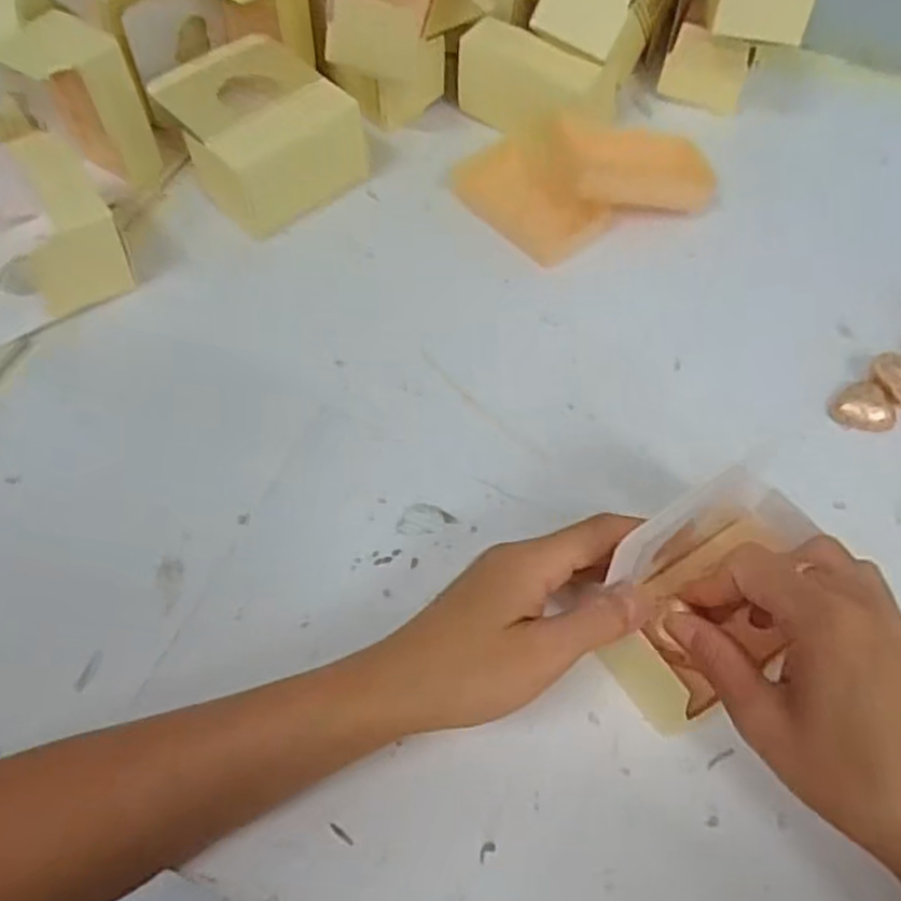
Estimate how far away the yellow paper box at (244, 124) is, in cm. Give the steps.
Endpoints: (219, 46), (316, 208)
True size ~ 12.7 cm
Apparent size = sqrt((316 - 219)**2 + (208 - 46)**2) = 189 px
Focal length ~ 790 px
Depth = focal length * true size / apparent size = 790 * 12.7 / 189 = 53.1 cm
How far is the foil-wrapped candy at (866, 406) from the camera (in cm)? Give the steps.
Endpoints: (827, 407), (896, 407)
True size ~ 3.9 cm
Apparent size = 896 - 827 = 69 px
Depth = focal length * true size / apparent size = 790 * 3.9 / 69 = 44.7 cm
